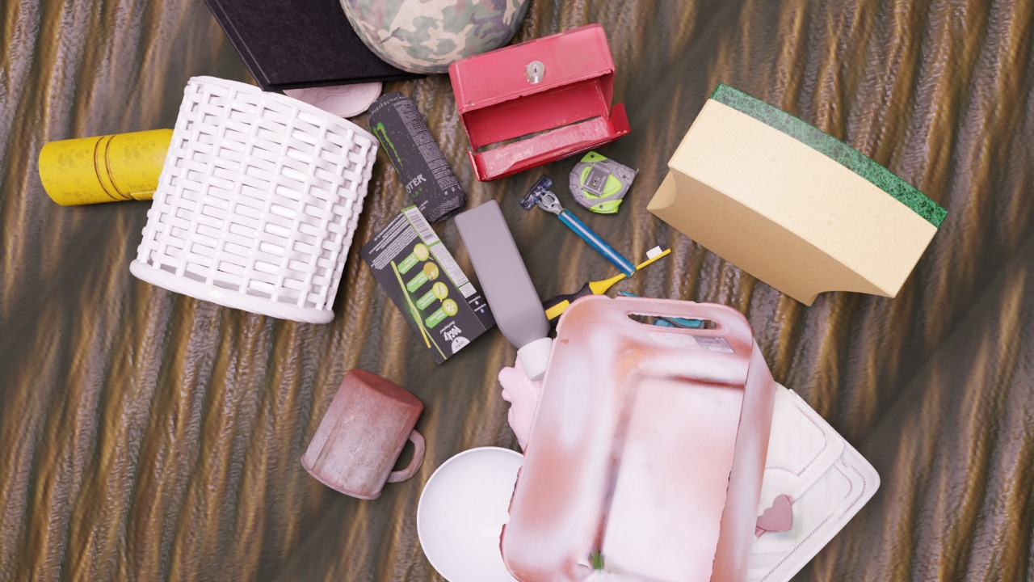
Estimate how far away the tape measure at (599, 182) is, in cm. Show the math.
Opposite edges: (571, 171), (624, 195)
Physical size ≈ 6.2 cm
Size in pixels = √((624 - 571)² + (195 - 171)²) = 58 px
Focal length ≈ 740 px
Distance = focal length × physical size / size in pixels = 740 × 6.2 / 58 = 79.1 cm
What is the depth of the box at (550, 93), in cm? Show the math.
Opposite edges: (457, 110), (615, 65)
Physical size ≈ 16.3 cm
Size in pixels = √((615 - 457)² + (110 - 65)²) = 164 px
Distance = focal length × physical size / size in pixels = 740 × 16.3 / 164 = 73.5 cm
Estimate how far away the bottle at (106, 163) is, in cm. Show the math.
Opposite edges: (38, 174), (164, 163)
Physical size ≈ 13.3 cm
Size in pixels = √((164 - 38)² + (174 - 163)²) = 126 px
Distance = focal length × physical size / size in pixels = 740 × 13.3 / 126 = 78.1 cm
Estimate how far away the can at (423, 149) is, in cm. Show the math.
Opposite edges: (380, 96), (449, 217)
Physical size ≈ 14.6 cm
Size in pixels = √((449 - 380)² + (217 - 96)²) = 139 px
Distance = focal length × physical size / size in pixels = 740 × 14.6 / 139 = 77.7 cm
